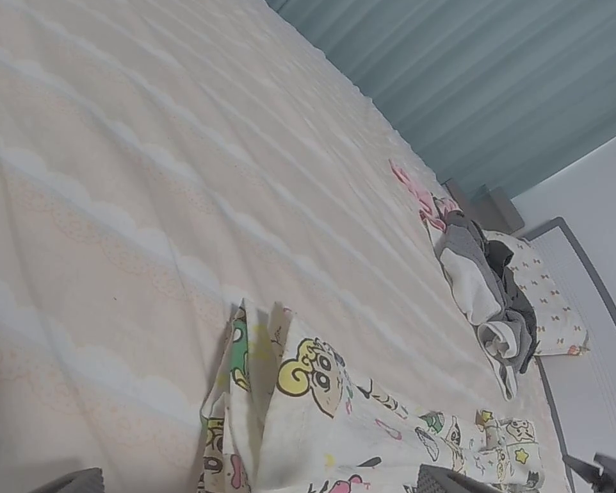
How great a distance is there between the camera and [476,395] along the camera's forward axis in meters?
0.454

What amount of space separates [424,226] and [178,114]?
59.1 centimetres

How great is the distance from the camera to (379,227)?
0.477m

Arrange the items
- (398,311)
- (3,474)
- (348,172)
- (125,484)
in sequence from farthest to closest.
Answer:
1. (348,172)
2. (398,311)
3. (125,484)
4. (3,474)

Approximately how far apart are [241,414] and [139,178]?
15.4cm

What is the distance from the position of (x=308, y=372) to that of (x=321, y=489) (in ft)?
0.205

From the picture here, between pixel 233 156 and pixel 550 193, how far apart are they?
7.097 feet

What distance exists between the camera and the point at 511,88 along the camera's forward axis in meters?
1.494

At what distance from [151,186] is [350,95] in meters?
0.924

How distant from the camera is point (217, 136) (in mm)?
293

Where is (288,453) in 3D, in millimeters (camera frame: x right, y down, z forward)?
(-6, 84, 118)

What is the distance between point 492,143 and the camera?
1.739 meters

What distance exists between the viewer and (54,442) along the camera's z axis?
82 mm

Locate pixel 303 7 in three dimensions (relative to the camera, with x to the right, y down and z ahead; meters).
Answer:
(0.011, -0.968, 1.229)

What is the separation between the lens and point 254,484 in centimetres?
10.6

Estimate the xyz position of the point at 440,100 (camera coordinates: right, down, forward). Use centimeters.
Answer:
(64.8, -71.7, 155.6)

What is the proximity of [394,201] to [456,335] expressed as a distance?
0.876ft

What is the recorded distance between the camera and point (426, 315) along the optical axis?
1.464 ft

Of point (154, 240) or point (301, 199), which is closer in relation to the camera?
point (154, 240)

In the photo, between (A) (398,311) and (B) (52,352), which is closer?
(B) (52,352)

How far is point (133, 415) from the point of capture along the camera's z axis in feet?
0.367

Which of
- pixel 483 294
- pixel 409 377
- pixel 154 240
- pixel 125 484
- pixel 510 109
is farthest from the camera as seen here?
pixel 510 109

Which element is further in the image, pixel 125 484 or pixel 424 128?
pixel 424 128
